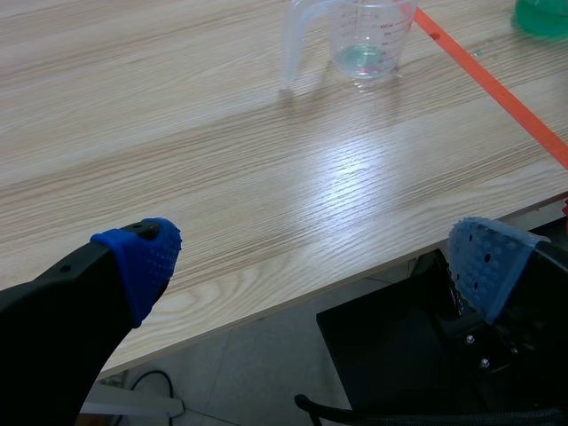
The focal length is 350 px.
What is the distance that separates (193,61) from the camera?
39.8cm

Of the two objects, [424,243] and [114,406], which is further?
[114,406]

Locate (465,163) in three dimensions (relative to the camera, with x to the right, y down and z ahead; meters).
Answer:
(0.155, -0.049, 0.302)

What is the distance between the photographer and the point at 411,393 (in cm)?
41.4

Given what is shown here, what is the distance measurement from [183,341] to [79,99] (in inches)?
11.78

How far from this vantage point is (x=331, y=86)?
361 millimetres

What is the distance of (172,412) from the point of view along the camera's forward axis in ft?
2.564

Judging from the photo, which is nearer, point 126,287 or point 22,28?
point 126,287

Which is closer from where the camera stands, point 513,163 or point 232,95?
point 513,163

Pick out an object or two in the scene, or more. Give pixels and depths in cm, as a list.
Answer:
- wooden table [223,177]: 31.3 cm

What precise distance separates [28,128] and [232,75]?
0.222 metres

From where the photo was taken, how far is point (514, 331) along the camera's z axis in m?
0.086

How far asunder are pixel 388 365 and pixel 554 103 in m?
0.336

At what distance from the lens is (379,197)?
29.1cm

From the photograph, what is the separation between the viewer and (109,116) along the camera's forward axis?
36.3 cm

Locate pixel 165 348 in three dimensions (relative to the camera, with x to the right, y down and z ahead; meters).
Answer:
(-0.086, 0.091, 0.246)

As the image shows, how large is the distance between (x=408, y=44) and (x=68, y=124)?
1.238ft

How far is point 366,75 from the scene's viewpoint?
0.359 metres
